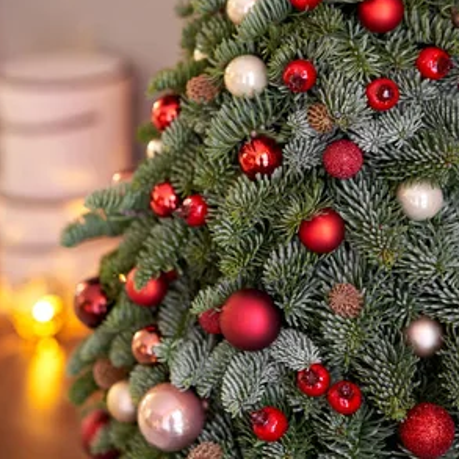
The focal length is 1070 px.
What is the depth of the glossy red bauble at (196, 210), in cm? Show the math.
Opposite edges: (195, 193), (195, 227)
Actual span ≈ 2.7 cm
Span in the image = 227 - 193 = 34 px
Distance from the camera = focal length · actual span / span in the image = 1070 · 2.7 / 34 = 85.0 cm
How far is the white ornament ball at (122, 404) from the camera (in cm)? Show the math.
Opposite edges: (121, 380), (121, 422)
Actual span ≈ 3.6 cm
Span in the image = 422 - 380 = 42 px
Distance from the camera = focal length · actual span / span in the image = 1070 · 3.6 / 42 = 91.7 cm
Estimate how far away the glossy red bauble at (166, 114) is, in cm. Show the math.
Opposite edges: (165, 94), (164, 130)
Actual span ≈ 3.0 cm
Span in the image = √((165 - 164)² + (130 - 94)²) = 36 px
Distance from the camera = focal length · actual span / span in the image = 1070 · 3.0 / 36 = 89.2 cm
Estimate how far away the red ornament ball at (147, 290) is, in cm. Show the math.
Opposite edges: (124, 282), (165, 293)
Actual span ≈ 3.6 cm
Span in the image = √((165 - 124)² + (293 - 282)²) = 42 px
Distance from the camera = focal length · actual span / span in the image = 1070 · 3.6 / 42 = 91.7 cm
